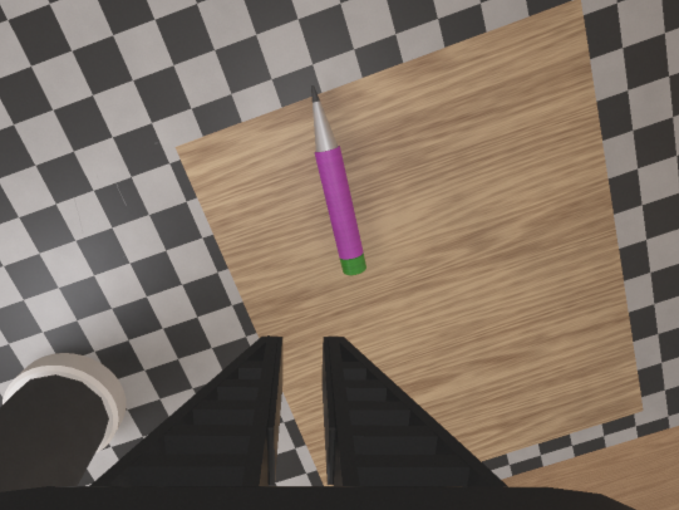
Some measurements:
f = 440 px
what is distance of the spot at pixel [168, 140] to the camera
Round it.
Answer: It's about 30 cm away.
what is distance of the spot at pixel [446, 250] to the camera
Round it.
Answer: It's about 35 cm away.
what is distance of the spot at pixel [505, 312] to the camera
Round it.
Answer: It's about 38 cm away.
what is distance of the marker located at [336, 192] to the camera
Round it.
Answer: It's about 31 cm away.
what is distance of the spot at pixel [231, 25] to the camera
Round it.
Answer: It's about 28 cm away.
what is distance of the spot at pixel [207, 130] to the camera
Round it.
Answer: It's about 30 cm away.
